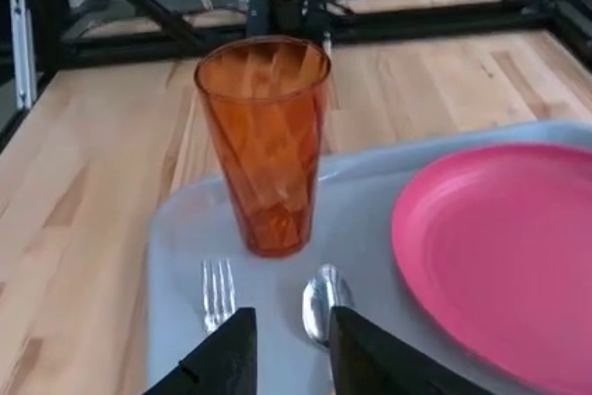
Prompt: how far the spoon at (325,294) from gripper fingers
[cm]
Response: 25.8

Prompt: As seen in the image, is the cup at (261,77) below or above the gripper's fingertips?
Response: above

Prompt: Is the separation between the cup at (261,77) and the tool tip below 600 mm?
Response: yes

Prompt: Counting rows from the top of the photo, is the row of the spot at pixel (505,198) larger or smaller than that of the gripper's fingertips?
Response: smaller

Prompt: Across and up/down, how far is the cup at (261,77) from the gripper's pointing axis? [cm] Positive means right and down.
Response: [-0.6, -5.5]

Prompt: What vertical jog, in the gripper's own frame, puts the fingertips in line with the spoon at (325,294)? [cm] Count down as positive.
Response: 10.7

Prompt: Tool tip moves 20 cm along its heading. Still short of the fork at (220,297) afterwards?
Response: yes

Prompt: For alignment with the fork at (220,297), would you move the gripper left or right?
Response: left

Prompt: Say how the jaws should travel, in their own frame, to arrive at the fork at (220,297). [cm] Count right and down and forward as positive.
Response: [-3.8, 11.4, 23.9]

